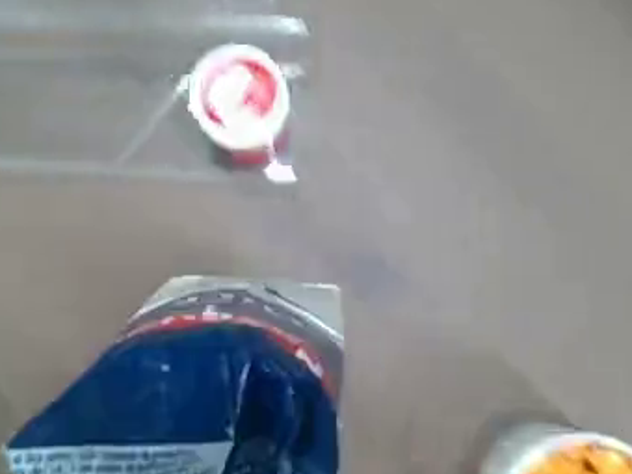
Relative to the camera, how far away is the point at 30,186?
517 mm

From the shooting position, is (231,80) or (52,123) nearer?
(231,80)

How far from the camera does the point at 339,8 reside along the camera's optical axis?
52.7 cm

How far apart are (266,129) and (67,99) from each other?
0.614ft

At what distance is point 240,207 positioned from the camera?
1.723 ft

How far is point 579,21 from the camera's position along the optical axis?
1.756 ft

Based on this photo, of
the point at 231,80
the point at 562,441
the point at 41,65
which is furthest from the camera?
the point at 41,65

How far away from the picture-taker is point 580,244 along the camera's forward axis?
21.15 inches

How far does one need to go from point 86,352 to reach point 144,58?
0.220 metres

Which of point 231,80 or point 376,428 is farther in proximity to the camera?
point 376,428

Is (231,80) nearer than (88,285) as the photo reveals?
Yes

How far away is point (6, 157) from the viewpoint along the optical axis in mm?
516

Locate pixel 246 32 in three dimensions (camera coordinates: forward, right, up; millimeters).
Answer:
(524, -51, 146)

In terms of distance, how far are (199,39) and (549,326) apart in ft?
1.070

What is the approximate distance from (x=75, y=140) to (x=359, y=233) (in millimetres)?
219

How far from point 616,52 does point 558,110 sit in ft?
0.181

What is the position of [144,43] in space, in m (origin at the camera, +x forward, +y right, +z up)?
(0.520, -0.125, 0.140)

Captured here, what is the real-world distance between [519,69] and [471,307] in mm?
172

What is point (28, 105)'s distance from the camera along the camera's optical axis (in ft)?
1.695

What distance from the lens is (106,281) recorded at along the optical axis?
521 millimetres

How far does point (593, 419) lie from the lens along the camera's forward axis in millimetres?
540

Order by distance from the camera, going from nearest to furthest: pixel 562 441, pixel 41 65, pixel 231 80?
1. pixel 231 80
2. pixel 562 441
3. pixel 41 65

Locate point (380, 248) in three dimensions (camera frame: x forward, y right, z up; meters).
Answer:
(0.531, 0.045, -0.009)
